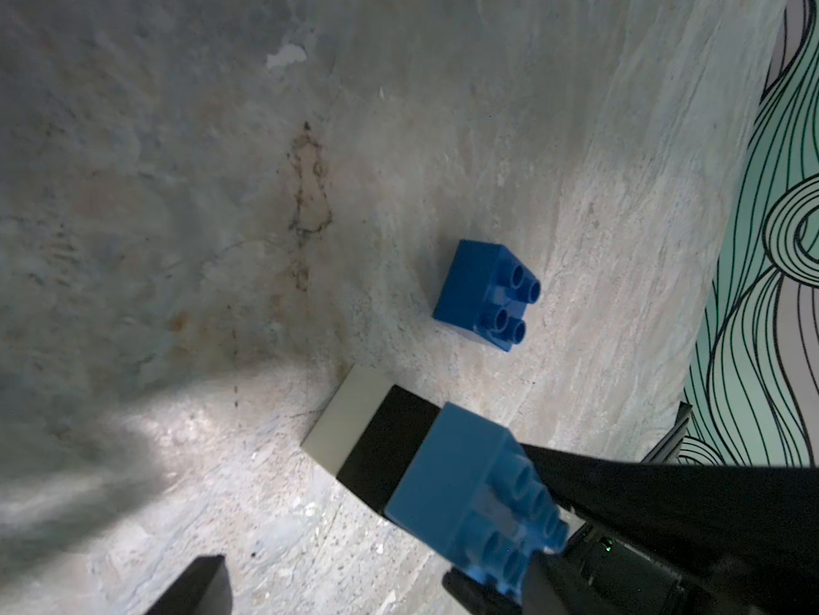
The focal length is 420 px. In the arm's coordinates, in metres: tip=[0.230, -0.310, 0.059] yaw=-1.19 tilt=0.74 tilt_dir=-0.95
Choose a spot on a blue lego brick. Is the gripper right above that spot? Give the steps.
Blue lego brick: pixel (472, 501)
Spot straight below the gripper: (269, 472)
Offset right in the picture ≈ 0.026 m
Offset up in the picture ≈ 0.008 m (measured in the arm's xy plane; from this camera angle, the point appears below the landing spot)
Picture right, in the arm's axes = (cos(yaw), sin(yaw)) = (cos(-1.19), sin(-1.19)) = (0.372, -0.928)
Picture up, in the arm's axes = (-sin(yaw), cos(yaw)) = (0.928, 0.372)
Move = offset right · picture right + offset up · picture up = 0.026 · (0.372, -0.928) + 0.008 · (0.928, 0.372) = (0.017, -0.021) m
New position = tip + move = (0.230, -0.310) + (0.017, -0.021) = (0.247, -0.331) m
Distance to move = √(0.017² + (-0.021)²) = 0.027 m
Lined up (within 0.02 m)? 0.027 ≥ 0.02, so no
